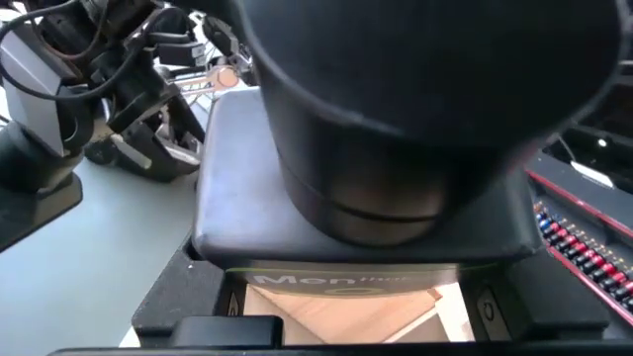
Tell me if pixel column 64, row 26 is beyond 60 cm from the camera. no
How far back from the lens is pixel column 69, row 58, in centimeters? 29.9 cm
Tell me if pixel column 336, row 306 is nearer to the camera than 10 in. no
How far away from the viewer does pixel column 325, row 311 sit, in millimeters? 641 mm
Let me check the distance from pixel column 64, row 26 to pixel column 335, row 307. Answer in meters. 0.592 m
